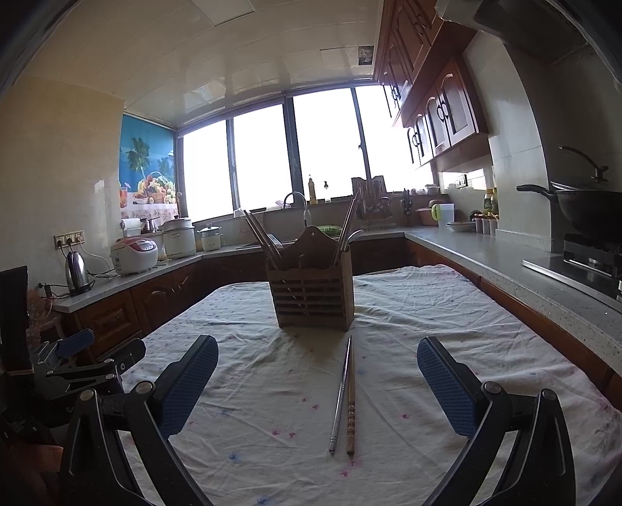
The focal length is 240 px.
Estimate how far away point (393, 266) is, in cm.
138.0
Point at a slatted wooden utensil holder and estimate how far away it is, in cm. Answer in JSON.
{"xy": [311, 294], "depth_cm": 39.8}
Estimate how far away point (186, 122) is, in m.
1.99
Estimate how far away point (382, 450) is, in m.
0.15
